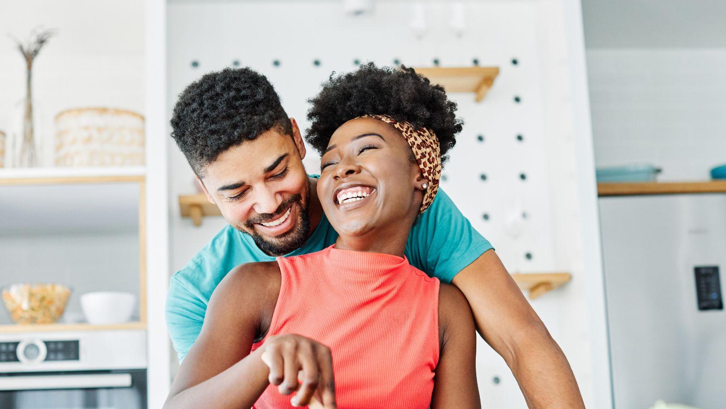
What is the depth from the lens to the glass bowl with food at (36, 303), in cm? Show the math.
Opposite edges: (1, 294), (70, 294)
Actual size across the line of sight ≈ 21.6 cm
Size in pixels = 70 - 1 = 69 px
Focal length ≈ 880 px
Distance from the camera = focal length * actual size / size in pixels = 880 * 21.6 / 69 = 275.5 cm
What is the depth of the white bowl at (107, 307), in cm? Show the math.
Opposite edges: (80, 303), (135, 303)
Actual size across the line of sight ≈ 17.1 cm
Size in pixels = 135 - 80 = 55 px
Distance from the camera = focal length * actual size / size in pixels = 880 * 17.1 / 55 = 273.6 cm
